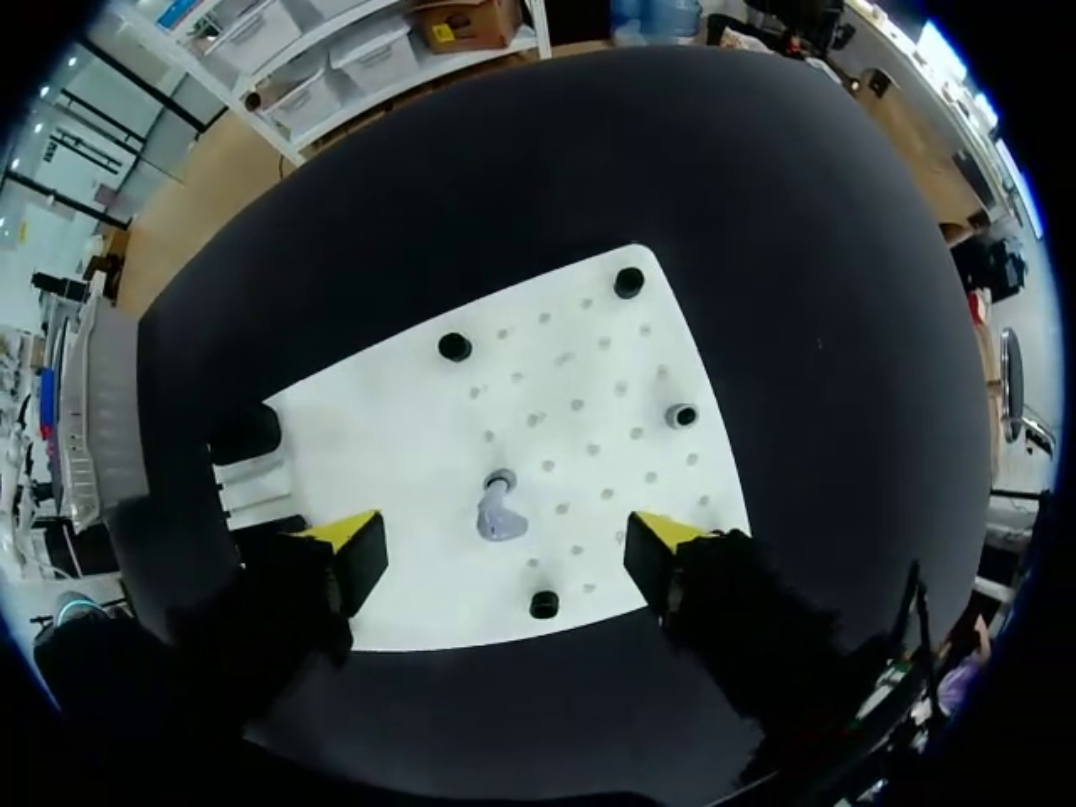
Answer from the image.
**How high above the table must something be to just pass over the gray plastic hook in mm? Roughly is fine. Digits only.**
37

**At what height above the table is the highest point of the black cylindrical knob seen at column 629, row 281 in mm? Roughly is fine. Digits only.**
16

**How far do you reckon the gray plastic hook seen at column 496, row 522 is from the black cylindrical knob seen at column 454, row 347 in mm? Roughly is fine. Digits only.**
72

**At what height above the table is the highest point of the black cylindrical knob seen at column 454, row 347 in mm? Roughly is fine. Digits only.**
17

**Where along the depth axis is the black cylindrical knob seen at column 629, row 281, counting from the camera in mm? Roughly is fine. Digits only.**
138

